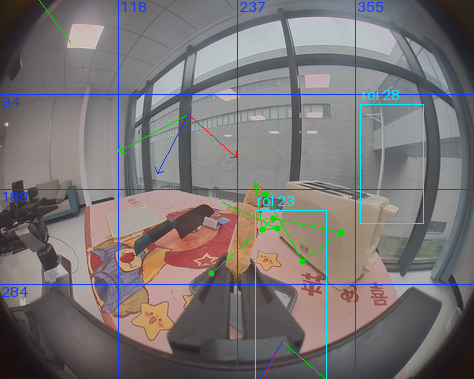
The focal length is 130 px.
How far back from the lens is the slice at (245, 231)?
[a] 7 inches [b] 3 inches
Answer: [b]
